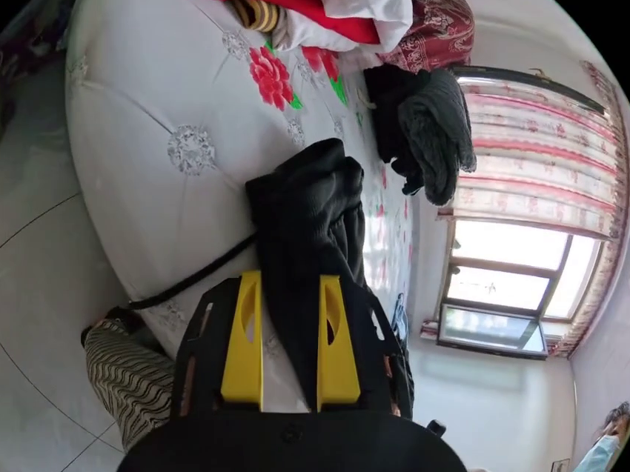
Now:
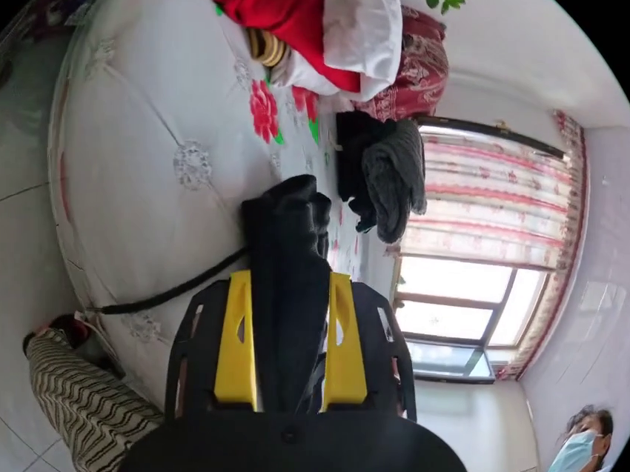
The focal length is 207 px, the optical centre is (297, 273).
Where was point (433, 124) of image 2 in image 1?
[471, 74]
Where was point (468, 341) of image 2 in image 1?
[524, 312]
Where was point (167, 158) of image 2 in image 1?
[162, 149]
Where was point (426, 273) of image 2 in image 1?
[482, 236]
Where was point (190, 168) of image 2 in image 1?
[189, 153]
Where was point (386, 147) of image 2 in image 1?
[424, 99]
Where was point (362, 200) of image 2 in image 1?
[406, 159]
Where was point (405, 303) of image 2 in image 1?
[461, 268]
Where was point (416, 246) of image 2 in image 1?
[469, 207]
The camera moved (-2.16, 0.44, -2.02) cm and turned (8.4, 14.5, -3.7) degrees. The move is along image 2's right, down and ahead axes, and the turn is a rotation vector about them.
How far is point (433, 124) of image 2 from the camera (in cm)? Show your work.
Match in image 1: (471, 74)
Lens distortion: too large to triangulate
Estimated depth ≈ 119.4 cm
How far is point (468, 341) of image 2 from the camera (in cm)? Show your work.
Match in image 1: (524, 312)
Lens distortion: too large to triangulate
Estimated depth ≈ 224.2 cm
